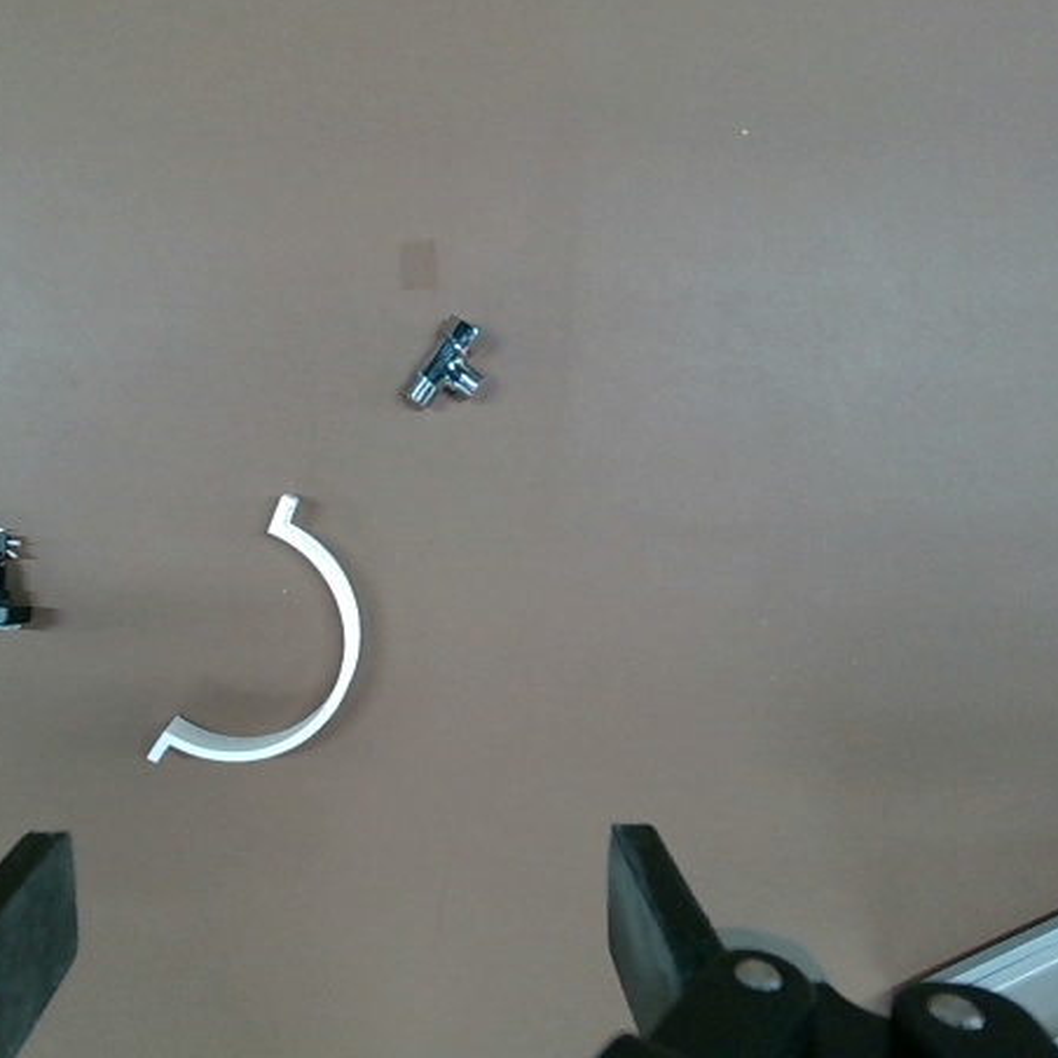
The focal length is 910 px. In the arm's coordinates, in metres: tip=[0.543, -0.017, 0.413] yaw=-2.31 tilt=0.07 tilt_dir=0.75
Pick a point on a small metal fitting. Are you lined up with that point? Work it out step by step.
Small metal fitting: pixel (445, 373)
Going straight down, the gripper lands at: (430, 548)
Offset right in the picture ≈ 0.011 m
Offset up in the picture ≈ 0.111 m
Picture right, in the arm's axes = (cos(yaw), sin(yaw)) = (cos(-2.31), sin(-2.31)) = (-0.674, -0.739)
Picture up, in the arm's axes = (-sin(yaw), cos(yaw)) = (0.739, -0.674)
Move = offset right · picture right + offset up · picture up = 0.011 · (-0.674, -0.739) + 0.111 · (0.739, -0.674) = (0.075, -0.083) m
Goal = tip + move = (0.543, -0.017) + (0.075, -0.083) = (0.618, -0.100) m
Length of the move = √(0.075² + (-0.083)²) = 0.112 m
Lined up (within 0.02 m)? 0.112 ≥ 0.02, so no
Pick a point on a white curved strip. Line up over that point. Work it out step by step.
White curved strip: pixel (186, 736)
Going straight down, the gripper lands at: (430, 548)
Offset right in the picture ≈ -0.159 m
Offset up in the picture ≈ -0.118 m
Picture right, in the arm's axes = (cos(yaw), sin(yaw)) = (cos(-2.31), sin(-2.31)) = (-0.674, -0.739)
Picture up, in the arm's axes = (-sin(yaw), cos(yaw)) = (0.739, -0.674)
Move = offset right · picture right + offset up · picture up = -0.159 · (-0.674, -0.739) + (-0.118) · (0.739, -0.674) = (0.020, 0.197) m
Goal = tip + move = (0.543, -0.017) + (0.020, 0.197) = (0.563, 0.180) m
Length of the move = √(0.020² + 0.197²) = 0.198 m
Lined up before the move (within 0.02 m)? 0.198 ≥ 0.02, so no
